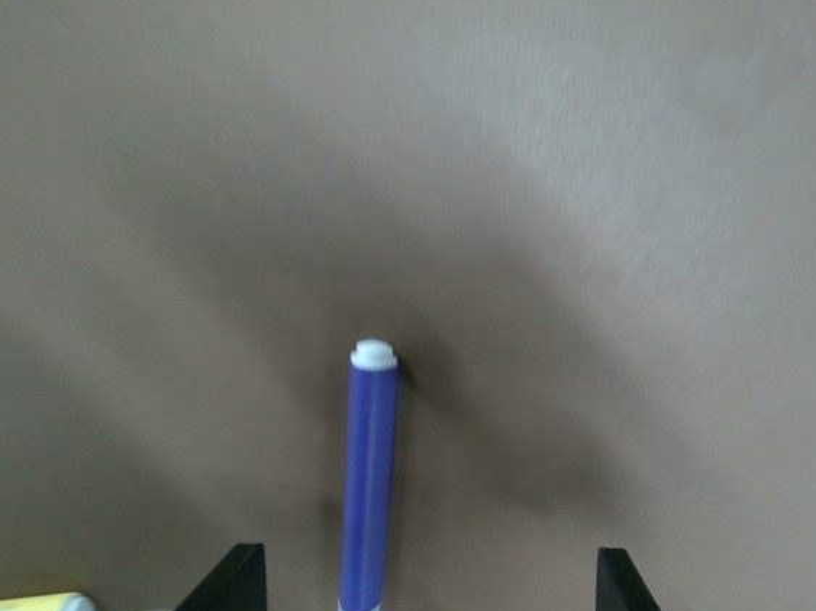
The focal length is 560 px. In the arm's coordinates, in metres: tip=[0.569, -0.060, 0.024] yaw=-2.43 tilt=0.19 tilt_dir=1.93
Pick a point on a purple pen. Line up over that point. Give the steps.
Purple pen: at (368, 501)
Going straight down, the gripper lands at: (445, 499)
Gap right in the image ≈ -0.024 m
Gap up in the image ≈ 0.004 m
Image right, in the arm's axes = (cos(yaw), sin(yaw)) = (cos(-2.43), sin(-2.43)) = (-0.757, -0.653)
Image up, in the arm's axes = (-sin(yaw), cos(yaw)) = (0.653, -0.757)
Move = gap right × image right + gap up × image up = -0.024 × (-0.757, -0.653) + 0.004 × (0.653, -0.757) = (0.021, 0.013) m
Goal = tip + move = (0.569, -0.060) + (0.021, 0.013) = (0.590, -0.047) m
Distance to move = √(0.021² + 0.013²) = 0.025 m
Lined up before moving (within 0.02 m)? 0.025 ≥ 0.02, so no
